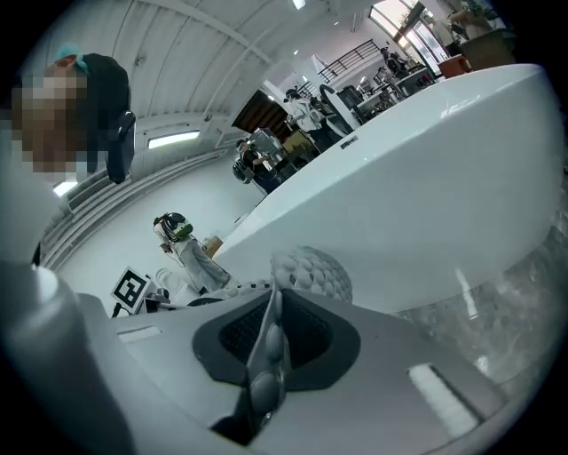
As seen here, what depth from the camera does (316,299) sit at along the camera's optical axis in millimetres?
83

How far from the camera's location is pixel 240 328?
6.5 cm

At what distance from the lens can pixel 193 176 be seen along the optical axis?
295.9 centimetres

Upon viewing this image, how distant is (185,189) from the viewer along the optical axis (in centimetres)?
271.5

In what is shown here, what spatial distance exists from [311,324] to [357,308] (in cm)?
3.0

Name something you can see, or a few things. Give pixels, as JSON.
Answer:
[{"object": "bathtub", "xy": [426, 196]}]

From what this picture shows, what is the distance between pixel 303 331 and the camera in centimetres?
7.7

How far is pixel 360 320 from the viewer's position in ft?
0.19

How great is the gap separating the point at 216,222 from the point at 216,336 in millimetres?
3394

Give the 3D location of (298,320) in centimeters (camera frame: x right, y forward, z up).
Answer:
(1.0, 8.1, -6.5)

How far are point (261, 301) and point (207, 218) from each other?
3.37 m

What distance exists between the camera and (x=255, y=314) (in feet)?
0.25

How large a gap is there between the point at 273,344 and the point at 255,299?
41mm

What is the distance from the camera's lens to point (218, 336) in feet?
0.16

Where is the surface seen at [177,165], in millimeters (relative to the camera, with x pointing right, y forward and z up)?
(-2274, 2279, 1262)
